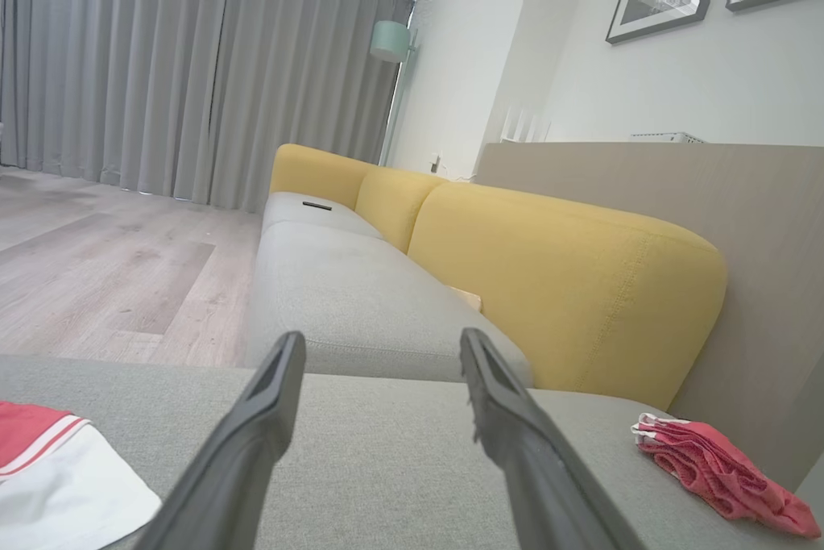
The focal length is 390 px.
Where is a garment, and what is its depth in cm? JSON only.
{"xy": [689, 448], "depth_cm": 42.6}
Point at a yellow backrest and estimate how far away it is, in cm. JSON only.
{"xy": [596, 281], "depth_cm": 78.2}
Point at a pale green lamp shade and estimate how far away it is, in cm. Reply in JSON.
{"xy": [389, 47], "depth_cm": 293.7}
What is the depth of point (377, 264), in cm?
114.8
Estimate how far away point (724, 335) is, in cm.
81.0
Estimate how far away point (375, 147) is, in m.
3.702
